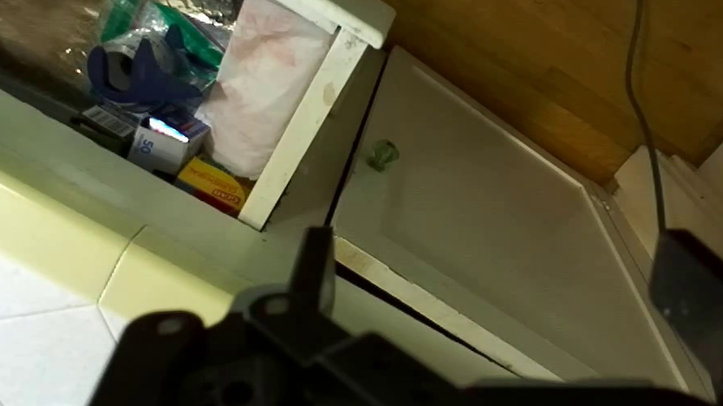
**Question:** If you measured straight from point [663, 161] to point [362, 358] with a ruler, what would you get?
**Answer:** Best guess: 121.7cm.

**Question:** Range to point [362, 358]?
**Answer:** That's 9.3cm.

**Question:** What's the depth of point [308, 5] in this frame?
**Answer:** The camera is 38.8cm from point [308, 5].

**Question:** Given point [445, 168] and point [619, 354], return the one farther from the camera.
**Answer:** It's point [445, 168].

